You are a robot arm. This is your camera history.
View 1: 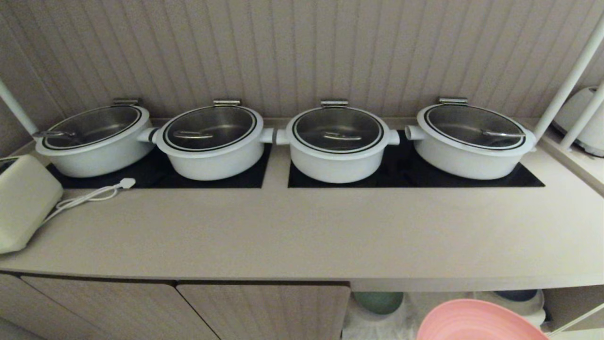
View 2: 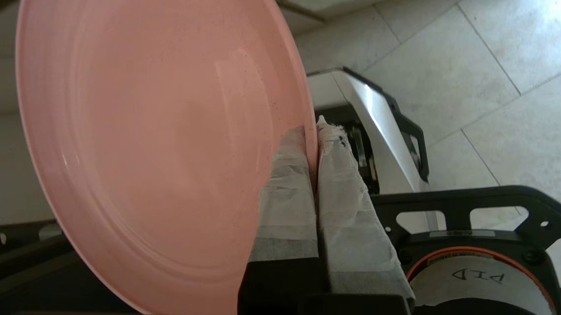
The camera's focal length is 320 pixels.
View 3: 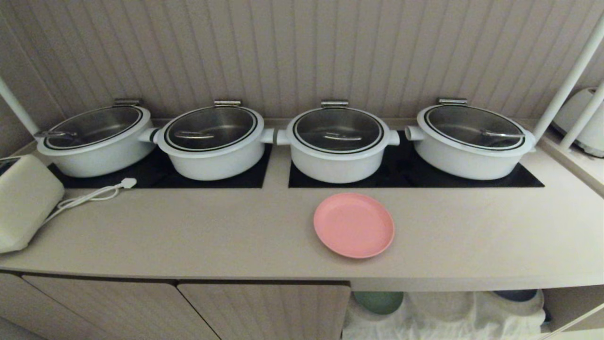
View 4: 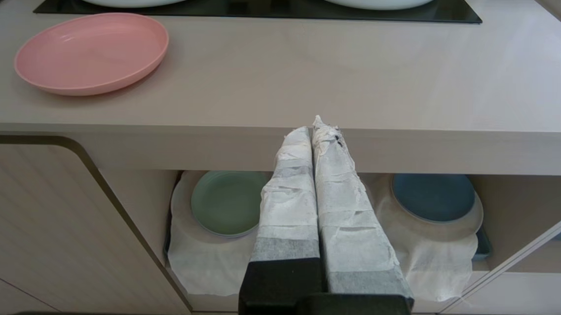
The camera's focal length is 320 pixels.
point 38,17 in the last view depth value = 54.4 cm
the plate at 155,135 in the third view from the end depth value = 20.7 cm
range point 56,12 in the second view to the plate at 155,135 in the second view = 8.5 cm
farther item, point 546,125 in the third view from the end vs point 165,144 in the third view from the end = point 546,125 in the third view from the end
